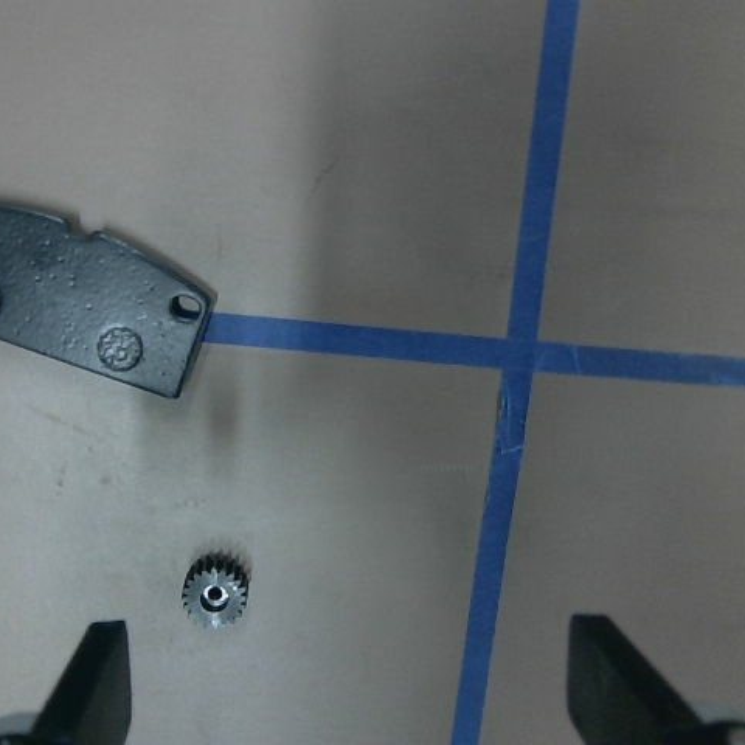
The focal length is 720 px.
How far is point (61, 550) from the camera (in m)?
0.244
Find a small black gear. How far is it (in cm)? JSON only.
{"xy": [216, 582], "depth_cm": 24.1}
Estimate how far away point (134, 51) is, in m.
0.218
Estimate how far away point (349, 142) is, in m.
0.224
